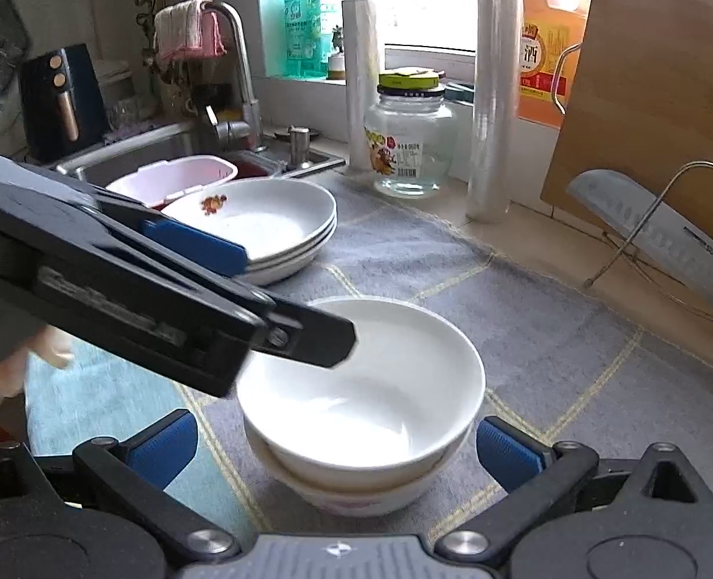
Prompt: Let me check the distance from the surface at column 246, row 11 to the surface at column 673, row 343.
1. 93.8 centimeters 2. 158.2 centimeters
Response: 1. 93.8 centimeters

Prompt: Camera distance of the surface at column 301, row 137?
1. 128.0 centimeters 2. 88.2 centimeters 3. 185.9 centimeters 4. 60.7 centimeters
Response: 4. 60.7 centimeters

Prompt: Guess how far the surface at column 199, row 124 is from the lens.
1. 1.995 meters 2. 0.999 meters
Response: 2. 0.999 meters

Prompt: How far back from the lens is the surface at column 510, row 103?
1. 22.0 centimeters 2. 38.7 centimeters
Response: 2. 38.7 centimeters

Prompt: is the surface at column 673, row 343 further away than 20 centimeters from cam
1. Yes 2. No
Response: 1. Yes

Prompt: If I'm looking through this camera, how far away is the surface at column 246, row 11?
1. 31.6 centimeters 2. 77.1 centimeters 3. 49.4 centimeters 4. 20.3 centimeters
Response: 2. 77.1 centimeters

